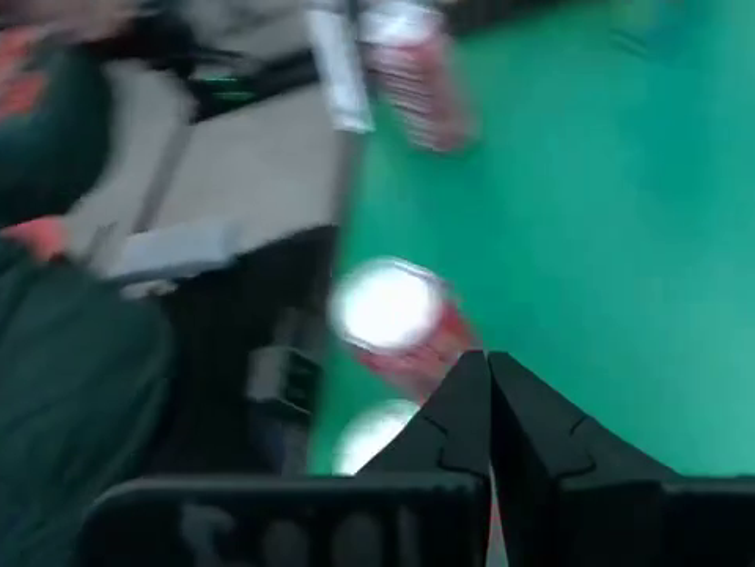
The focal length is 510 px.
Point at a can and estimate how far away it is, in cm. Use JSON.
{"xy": [406, 38], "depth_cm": 41.1}
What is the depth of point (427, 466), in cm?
6.0
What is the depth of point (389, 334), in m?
0.259
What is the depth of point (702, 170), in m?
0.390
